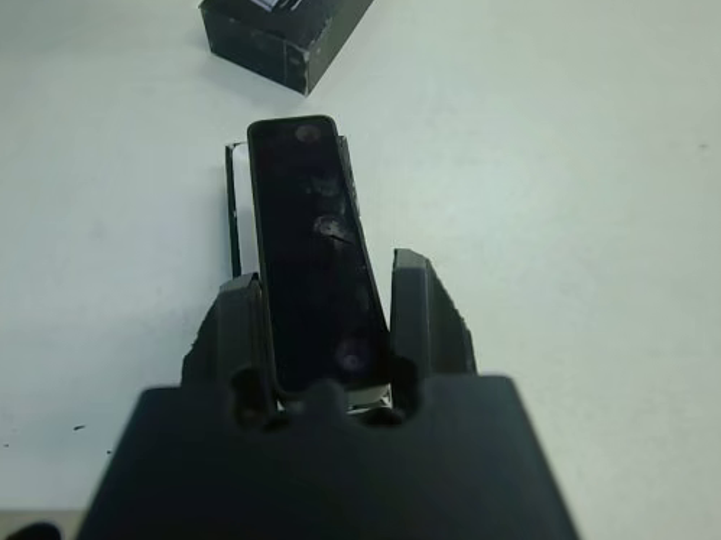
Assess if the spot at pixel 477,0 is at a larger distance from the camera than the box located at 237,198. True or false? True
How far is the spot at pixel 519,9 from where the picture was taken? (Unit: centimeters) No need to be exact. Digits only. 25
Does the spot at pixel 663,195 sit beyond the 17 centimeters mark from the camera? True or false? True
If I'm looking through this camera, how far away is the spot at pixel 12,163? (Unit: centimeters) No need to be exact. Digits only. 18
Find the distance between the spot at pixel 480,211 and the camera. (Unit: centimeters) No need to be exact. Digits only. 20
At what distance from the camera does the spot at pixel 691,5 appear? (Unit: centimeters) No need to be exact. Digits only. 27
